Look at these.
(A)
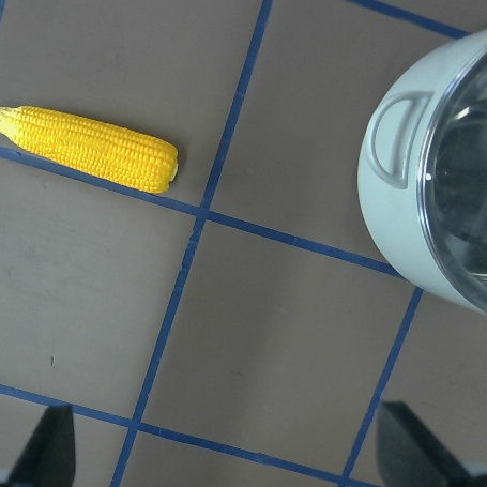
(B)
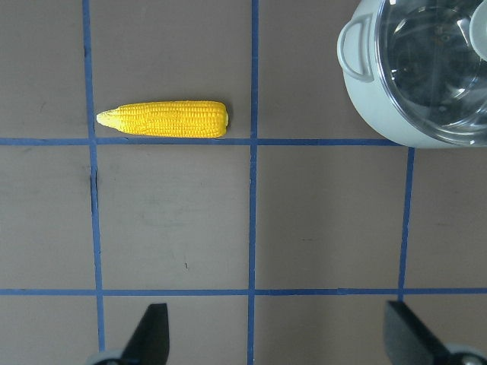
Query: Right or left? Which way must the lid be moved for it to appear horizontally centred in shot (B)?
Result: left
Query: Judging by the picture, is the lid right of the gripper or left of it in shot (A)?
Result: right
